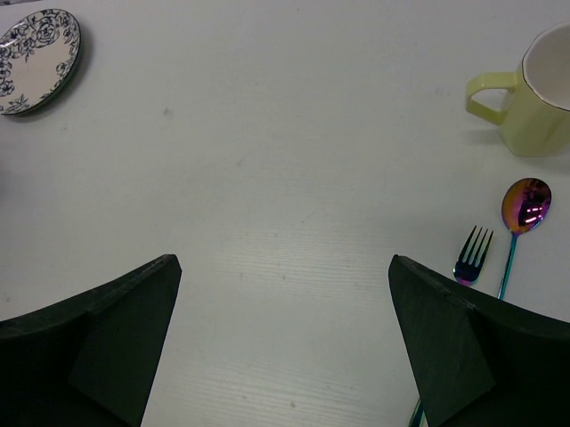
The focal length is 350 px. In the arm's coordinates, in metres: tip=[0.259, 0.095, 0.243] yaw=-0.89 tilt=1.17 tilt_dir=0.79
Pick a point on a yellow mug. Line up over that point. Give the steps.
Yellow mug: pixel (539, 98)
Where the gripper would land: (346, 296)
Error right in the picture ≈ 0.168 m
Error up in the picture ≈ 0.137 m
Picture right, in the arm's axes = (cos(yaw), sin(yaw)) = (cos(-0.89), sin(-0.89)) = (0.629, -0.777)
Picture up, in the arm's axes = (-sin(yaw), cos(yaw)) = (0.777, 0.629)
Move = error right × picture right + error up × picture up = 0.168 × (0.629, -0.777) + 0.137 × (0.777, 0.629) = (0.212, -0.044) m
Goal = tip + move = (0.259, 0.095) + (0.212, -0.044) = (0.471, 0.051) m
Length of the move = √(0.212² + (-0.044)²) = 0.217 m
Lined up already (within 0.02 m)? 0.217 ≥ 0.02, so no
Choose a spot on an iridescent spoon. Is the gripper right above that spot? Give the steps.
Iridescent spoon: pixel (526, 204)
Where the gripper would land: (346, 296)
Error right in the picture ≈ 0.177 m
Error up in the picture ≈ 0.078 m
Picture right, in the arm's axes = (cos(yaw), sin(yaw)) = (cos(-0.89), sin(-0.89)) = (0.629, -0.777)
Picture up, in the arm's axes = (-sin(yaw), cos(yaw)) = (0.777, 0.629)
Move = error right × picture right + error up × picture up = 0.177 × (0.629, -0.777) + 0.078 × (0.777, 0.629) = (0.172, -0.088) m
Goal = tip + move = (0.259, 0.095) + (0.172, -0.088) = (0.431, 0.007) m
Length of the move = √(0.172² + (-0.088)²) = 0.193 m
Lined up (within 0.02 m)? 0.193 ≥ 0.02, so no
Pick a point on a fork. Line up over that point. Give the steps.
Fork: pixel (472, 253)
Where the gripper would land: (346, 296)
Error right in the picture ≈ 0.127 m
Error up in the picture ≈ 0.037 m
Picture right, in the arm's axes = (cos(yaw), sin(yaw)) = (cos(-0.89), sin(-0.89)) = (0.629, -0.777)
Picture up, in the arm's axes = (-sin(yaw), cos(yaw)) = (0.777, 0.629)
Move = error right × picture right + error up × picture up = 0.127 × (0.629, -0.777) + 0.037 × (0.777, 0.629) = (0.109, -0.075) m
Goal = tip + move = (0.259, 0.095) + (0.109, -0.075) = (0.368, 0.020) m
Length of the move = √(0.109² + (-0.075)²) = 0.132 m
Lined up already (within 0.02 m)? 0.132 ≥ 0.02, so no
